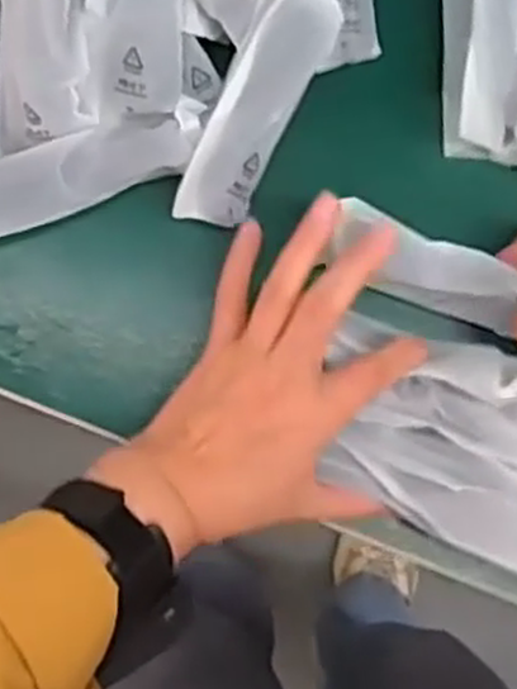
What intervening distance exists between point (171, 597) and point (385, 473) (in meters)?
0.117

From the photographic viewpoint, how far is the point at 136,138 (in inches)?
18.89

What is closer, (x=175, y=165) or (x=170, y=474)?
(x=170, y=474)

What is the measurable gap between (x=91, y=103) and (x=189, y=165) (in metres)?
0.064

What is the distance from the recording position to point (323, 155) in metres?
0.648

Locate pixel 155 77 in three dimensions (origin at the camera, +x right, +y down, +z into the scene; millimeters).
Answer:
(-52, -136, 471)

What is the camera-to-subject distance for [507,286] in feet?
1.558

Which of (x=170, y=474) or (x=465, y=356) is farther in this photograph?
(x=465, y=356)

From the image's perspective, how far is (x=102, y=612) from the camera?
40.5 centimetres

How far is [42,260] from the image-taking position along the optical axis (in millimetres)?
507

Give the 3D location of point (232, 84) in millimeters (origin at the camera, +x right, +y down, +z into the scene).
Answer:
(-13, -132, 471)

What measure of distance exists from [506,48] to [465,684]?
1.570 feet

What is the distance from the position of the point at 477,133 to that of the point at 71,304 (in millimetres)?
231

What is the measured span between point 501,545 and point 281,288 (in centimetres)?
15.6

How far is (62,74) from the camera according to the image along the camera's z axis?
0.464 m

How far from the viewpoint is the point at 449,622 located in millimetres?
1211

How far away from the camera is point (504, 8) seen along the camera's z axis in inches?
19.66

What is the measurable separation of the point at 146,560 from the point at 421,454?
14.4 cm

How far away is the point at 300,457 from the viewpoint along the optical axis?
453mm

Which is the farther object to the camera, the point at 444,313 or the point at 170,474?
the point at 444,313

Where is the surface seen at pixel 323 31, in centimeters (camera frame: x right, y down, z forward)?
(3.4, -16.2, 48.3)
